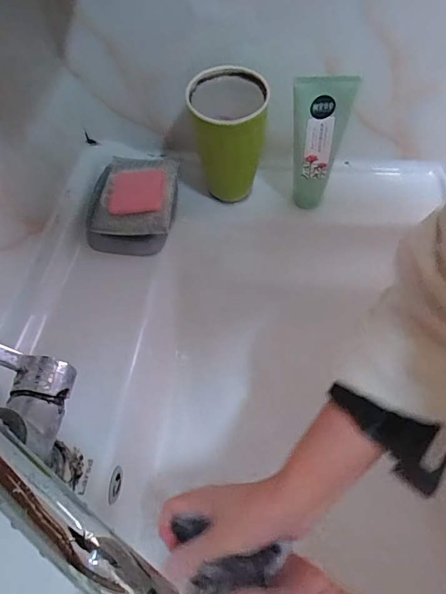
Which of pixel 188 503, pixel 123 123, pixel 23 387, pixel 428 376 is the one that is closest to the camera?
pixel 428 376

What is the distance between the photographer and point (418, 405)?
0.917 feet

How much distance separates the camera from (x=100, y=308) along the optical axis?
0.465 meters

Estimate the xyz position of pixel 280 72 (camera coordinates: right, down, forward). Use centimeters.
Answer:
(6.8, -26.8, 49.4)

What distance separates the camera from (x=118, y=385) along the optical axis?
0.478 meters

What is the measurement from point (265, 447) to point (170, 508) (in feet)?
0.533

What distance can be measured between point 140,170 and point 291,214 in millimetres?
184

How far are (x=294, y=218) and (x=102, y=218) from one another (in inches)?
8.76

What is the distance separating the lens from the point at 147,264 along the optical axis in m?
0.470

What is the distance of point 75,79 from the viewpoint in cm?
44.8

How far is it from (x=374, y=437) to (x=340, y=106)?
0.995ft

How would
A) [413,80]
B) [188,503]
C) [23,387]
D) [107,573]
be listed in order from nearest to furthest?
1. [107,573]
2. [23,387]
3. [188,503]
4. [413,80]

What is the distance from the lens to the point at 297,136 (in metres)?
0.424

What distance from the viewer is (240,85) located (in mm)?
421

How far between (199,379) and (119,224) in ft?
0.670

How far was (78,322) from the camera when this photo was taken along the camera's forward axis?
0.457 meters

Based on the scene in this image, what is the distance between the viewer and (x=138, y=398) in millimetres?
484

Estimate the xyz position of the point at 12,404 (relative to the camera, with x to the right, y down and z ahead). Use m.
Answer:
(-0.154, 0.078, 0.303)

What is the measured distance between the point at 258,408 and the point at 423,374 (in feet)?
0.835

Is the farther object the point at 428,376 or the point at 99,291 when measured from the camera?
the point at 99,291

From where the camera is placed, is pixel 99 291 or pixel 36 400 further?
pixel 99 291

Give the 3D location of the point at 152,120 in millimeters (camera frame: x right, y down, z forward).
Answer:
(-86, -214, 503)

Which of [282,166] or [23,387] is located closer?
[23,387]
